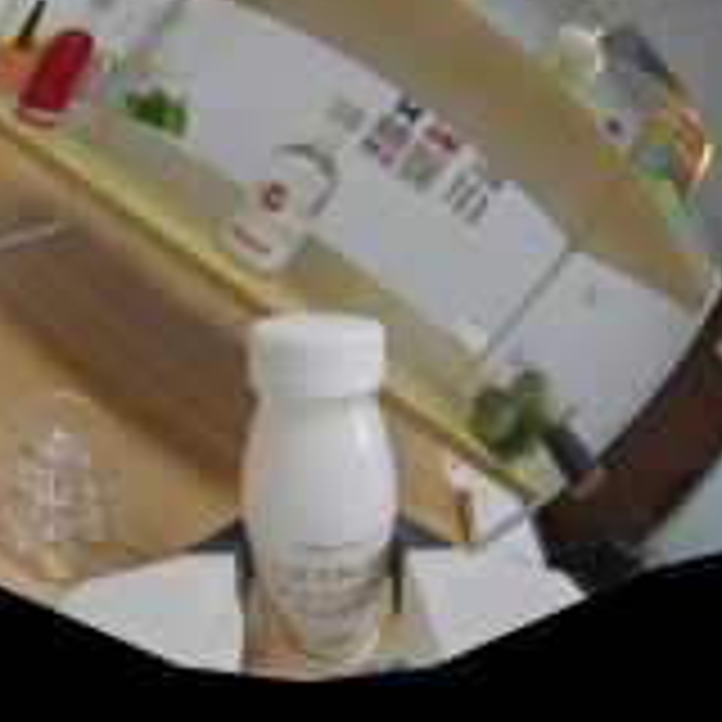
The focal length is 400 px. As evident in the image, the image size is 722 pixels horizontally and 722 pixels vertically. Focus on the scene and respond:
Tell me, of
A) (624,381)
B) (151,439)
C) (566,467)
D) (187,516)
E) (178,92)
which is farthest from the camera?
(624,381)

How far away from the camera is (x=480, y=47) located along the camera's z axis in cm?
13.1

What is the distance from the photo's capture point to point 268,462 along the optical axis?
94 millimetres

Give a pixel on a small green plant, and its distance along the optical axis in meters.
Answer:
(512,412), 0.209 meters

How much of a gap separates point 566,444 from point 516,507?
20.28 inches

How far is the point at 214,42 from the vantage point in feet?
4.507

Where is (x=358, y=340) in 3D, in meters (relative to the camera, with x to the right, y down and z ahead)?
(0.000, -0.004, 0.089)

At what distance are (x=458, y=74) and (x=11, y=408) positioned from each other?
0.963 feet

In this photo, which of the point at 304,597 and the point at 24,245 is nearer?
the point at 304,597

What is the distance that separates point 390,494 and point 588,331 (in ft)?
8.257

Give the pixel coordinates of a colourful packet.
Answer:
(670, 155)

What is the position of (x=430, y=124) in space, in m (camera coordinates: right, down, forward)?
(0.385, -1.155, 1.683)

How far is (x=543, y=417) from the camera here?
7.94 inches

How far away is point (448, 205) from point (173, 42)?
153.9cm

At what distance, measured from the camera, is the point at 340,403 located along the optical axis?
9.3cm

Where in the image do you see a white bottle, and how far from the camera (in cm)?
[318, 498], 9.1 cm

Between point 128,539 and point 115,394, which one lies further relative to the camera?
point 115,394

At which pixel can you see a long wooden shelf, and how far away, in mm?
(412, 33), 160 mm

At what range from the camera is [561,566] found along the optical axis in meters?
1.519

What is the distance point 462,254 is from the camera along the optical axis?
6.493ft

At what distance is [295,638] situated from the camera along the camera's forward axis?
10.3cm

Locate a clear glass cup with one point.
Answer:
(51, 480)

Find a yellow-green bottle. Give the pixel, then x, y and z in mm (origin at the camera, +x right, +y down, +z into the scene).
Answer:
[575,51], at (122, -154, 130)
